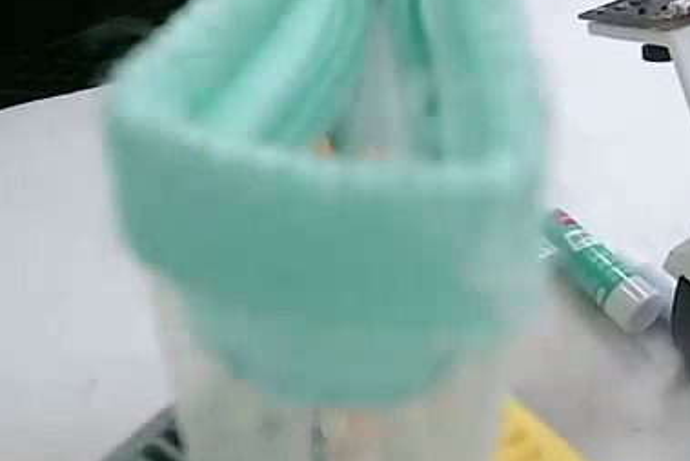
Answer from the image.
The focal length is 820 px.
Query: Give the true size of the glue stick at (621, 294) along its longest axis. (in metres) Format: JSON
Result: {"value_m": 0.06}
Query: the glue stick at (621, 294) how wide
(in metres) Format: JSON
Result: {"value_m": 0.02}
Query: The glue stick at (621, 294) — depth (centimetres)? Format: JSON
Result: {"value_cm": 32}
